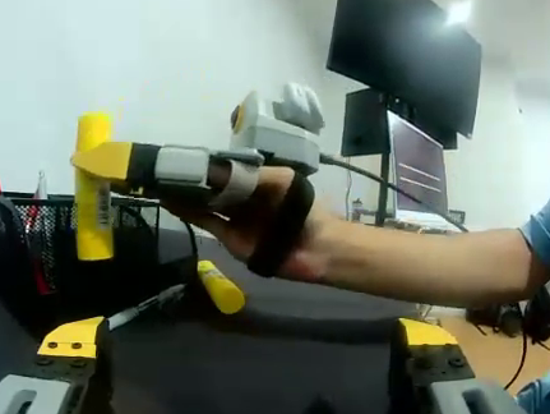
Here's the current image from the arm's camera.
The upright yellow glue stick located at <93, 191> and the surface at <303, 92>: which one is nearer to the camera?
That would be the upright yellow glue stick located at <93, 191>.

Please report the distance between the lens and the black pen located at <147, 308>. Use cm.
About 22.1 cm from the camera.

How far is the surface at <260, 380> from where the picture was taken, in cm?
Around 15.3 cm.

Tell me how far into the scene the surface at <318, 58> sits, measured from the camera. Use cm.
Depth: 208.9 cm.

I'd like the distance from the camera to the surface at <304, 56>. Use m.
About 1.774 m.

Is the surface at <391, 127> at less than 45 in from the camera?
yep

